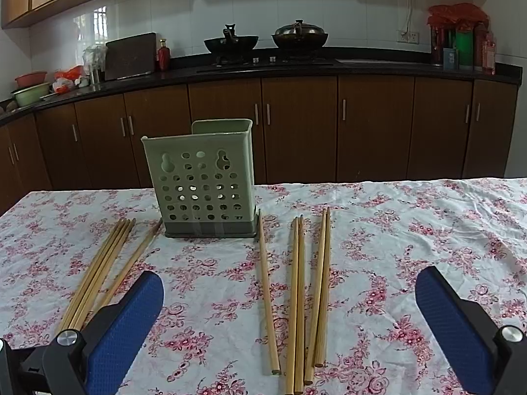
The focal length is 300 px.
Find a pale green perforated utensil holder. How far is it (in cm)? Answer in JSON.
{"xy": [201, 172], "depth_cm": 34.3}
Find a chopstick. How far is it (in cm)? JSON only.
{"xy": [300, 223], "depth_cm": 40.7}
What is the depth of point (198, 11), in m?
1.701
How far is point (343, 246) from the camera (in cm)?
36.2
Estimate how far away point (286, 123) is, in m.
1.483
